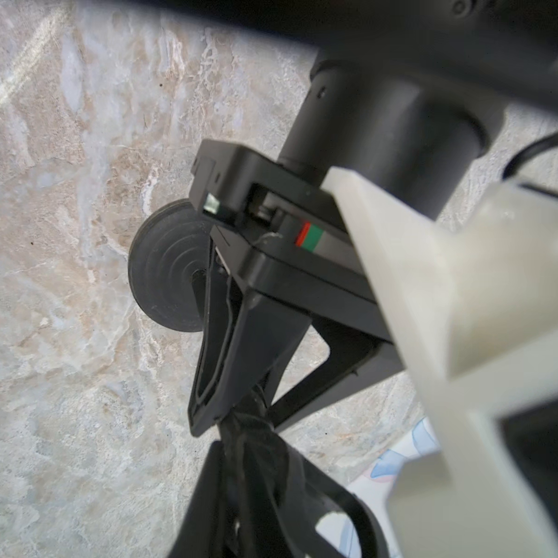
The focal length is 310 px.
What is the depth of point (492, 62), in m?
0.084
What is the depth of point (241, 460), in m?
0.079
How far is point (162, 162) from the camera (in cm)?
23.8
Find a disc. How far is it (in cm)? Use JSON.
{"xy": [170, 245], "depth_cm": 25.0}
